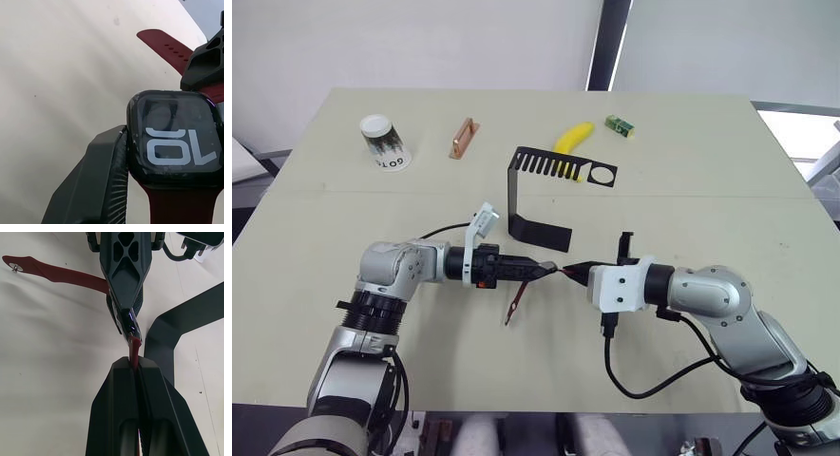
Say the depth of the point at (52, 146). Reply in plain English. Its depth is about 156 mm.
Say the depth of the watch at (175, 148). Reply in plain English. Its depth is about 89 mm.
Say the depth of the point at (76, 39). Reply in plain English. Its depth is about 222 mm.
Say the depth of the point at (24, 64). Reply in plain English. Its depth is about 171 mm.
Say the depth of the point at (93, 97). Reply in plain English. Its depth is about 201 mm.
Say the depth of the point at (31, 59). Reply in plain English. Its depth is about 177 mm.
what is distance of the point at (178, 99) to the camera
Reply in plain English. Depth: 105 mm.
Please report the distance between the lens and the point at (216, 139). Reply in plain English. It's roughly 91 mm from the lens.
